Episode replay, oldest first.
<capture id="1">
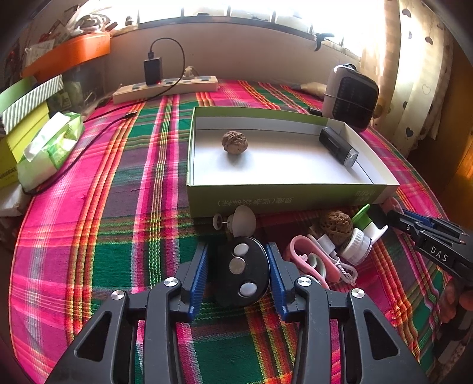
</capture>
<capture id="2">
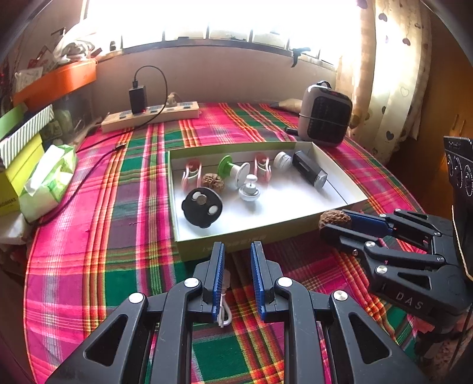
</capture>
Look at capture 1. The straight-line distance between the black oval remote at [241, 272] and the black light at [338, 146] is 8.3 in.
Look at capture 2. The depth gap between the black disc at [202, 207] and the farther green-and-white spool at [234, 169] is 1.5 in.
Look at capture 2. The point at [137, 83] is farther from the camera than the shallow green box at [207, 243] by 7.1 in.
